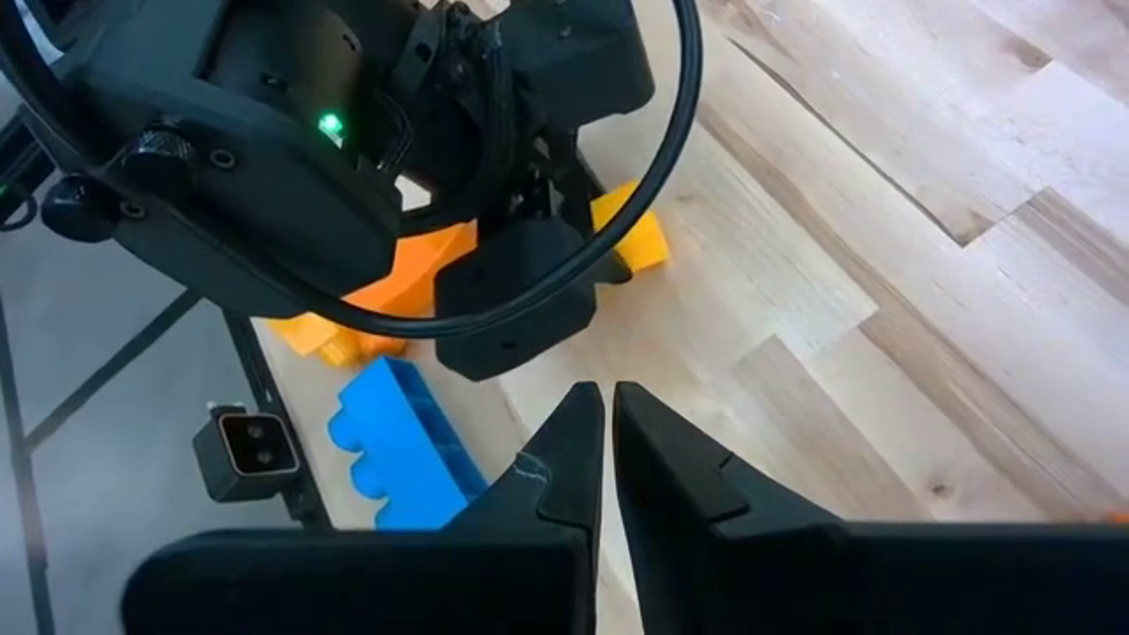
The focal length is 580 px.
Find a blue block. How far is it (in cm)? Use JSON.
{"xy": [413, 468], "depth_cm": 30.6}
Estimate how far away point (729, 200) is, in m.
0.30
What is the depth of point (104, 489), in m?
1.70
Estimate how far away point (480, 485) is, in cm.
31.2
